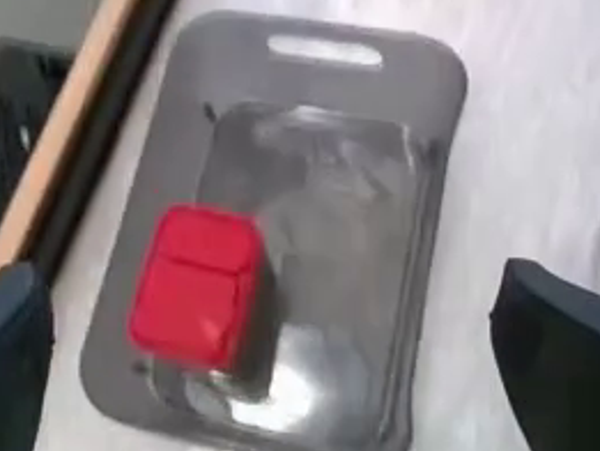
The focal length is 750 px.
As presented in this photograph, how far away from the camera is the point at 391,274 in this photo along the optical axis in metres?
0.401

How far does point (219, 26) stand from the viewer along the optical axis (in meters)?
0.357

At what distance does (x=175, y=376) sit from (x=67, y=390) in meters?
0.093

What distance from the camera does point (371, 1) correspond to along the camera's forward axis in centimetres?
45.1

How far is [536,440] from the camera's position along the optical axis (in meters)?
0.101

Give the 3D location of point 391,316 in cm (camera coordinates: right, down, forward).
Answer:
(4.5, 4.6, 39.5)

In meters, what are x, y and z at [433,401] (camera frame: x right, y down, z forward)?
(0.064, 0.086, 0.384)

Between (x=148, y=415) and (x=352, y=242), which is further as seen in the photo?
(x=352, y=242)

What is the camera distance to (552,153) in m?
0.417

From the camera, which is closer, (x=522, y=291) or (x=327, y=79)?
(x=522, y=291)

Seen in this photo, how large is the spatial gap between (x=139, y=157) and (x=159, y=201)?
0.128 ft

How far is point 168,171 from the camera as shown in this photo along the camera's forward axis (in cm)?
40.7

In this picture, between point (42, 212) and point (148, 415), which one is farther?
point (42, 212)

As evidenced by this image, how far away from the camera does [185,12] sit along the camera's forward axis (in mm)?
455

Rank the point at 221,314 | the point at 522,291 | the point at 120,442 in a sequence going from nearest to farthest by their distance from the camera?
the point at 522,291, the point at 221,314, the point at 120,442

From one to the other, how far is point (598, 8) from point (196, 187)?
25.1 centimetres

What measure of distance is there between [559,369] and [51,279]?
0.354 metres

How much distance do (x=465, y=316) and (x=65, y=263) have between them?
0.216 meters

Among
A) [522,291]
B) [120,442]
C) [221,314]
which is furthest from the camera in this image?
[120,442]

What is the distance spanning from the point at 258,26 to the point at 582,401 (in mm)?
296

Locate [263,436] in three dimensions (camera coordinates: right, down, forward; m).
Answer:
(-0.019, 0.103, 0.373)

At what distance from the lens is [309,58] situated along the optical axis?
37.7cm

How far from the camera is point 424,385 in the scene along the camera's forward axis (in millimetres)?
386
